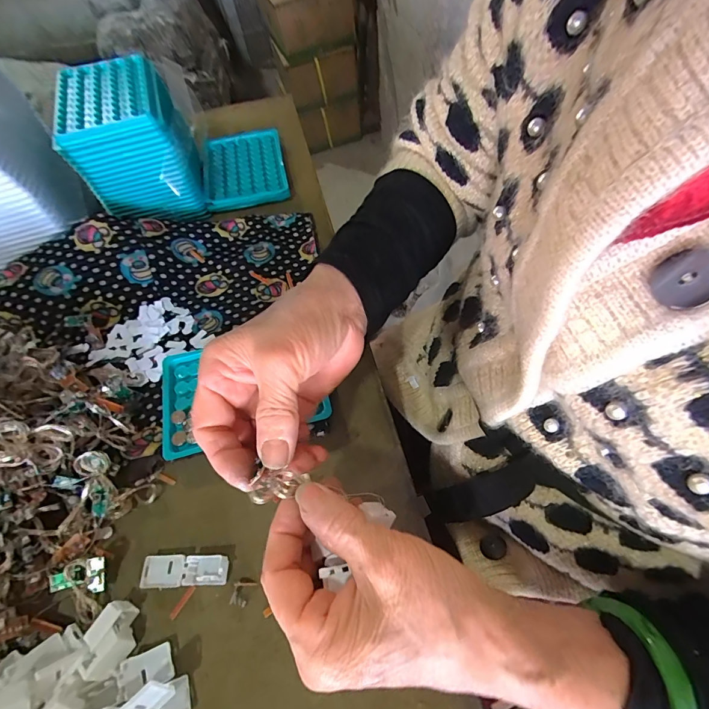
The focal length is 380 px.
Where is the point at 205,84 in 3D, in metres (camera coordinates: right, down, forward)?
(-0.549, -0.995, 1.501)

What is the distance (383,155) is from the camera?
1.734m

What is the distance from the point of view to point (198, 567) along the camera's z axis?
9.82 inches

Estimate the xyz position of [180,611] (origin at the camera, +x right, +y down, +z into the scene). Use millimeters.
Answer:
(-113, 169, 238)

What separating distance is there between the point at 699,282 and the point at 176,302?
38.3 cm

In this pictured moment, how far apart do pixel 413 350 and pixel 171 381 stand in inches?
9.48

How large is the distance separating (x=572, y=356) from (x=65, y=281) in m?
0.412

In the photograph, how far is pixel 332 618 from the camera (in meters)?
0.148

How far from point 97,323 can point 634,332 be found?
1.355 ft

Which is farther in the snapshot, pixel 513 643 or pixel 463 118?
pixel 463 118

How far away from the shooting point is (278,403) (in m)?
0.196

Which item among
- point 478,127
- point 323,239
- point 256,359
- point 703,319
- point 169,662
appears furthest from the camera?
point 323,239

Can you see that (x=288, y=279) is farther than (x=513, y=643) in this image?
Yes

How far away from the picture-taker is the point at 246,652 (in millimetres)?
224

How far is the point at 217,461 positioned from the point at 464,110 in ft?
0.909

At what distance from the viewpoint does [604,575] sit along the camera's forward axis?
0.836 feet

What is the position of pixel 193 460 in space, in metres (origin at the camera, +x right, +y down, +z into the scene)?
(-0.124, 0.084, 0.292)

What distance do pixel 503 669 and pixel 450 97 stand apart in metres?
0.337

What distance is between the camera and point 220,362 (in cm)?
20.7

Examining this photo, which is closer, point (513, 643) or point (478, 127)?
point (513, 643)

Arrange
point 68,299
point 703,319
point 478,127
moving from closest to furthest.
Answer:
point 703,319 < point 478,127 < point 68,299

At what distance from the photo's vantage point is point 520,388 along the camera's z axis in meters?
0.183

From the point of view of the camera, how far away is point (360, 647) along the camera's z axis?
141 millimetres
